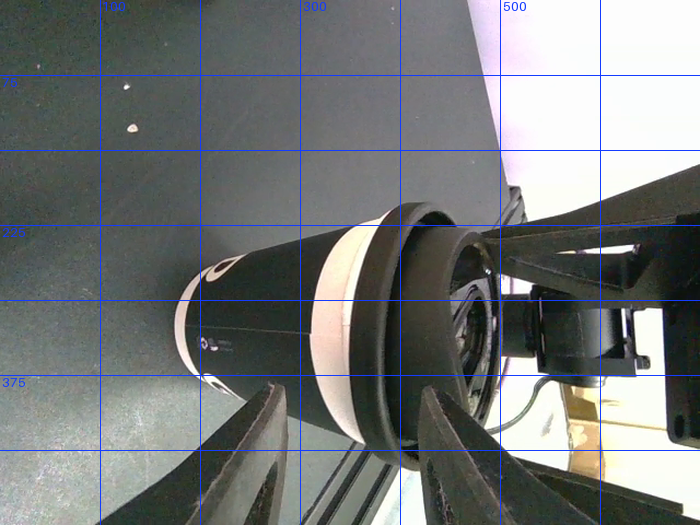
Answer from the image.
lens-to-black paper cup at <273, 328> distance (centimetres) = 14.0
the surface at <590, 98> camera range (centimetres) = 56.7
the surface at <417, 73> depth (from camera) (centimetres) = 40.6
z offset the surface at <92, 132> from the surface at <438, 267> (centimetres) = 4.8
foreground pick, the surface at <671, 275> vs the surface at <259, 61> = surface at <671, 275>
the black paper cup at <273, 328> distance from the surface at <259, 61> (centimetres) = 17.3
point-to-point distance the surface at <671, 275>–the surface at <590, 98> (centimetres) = 52.0
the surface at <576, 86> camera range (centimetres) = 56.8
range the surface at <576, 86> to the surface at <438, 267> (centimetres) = 57.8
